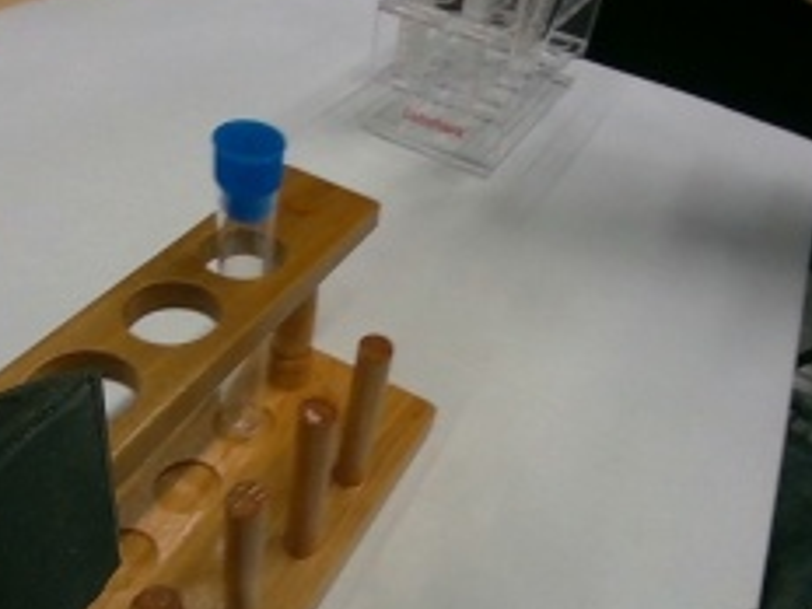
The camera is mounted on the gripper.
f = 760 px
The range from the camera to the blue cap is 17.0 centimeters.
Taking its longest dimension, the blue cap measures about 2.2 centimeters.
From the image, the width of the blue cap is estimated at 1.4 centimeters.
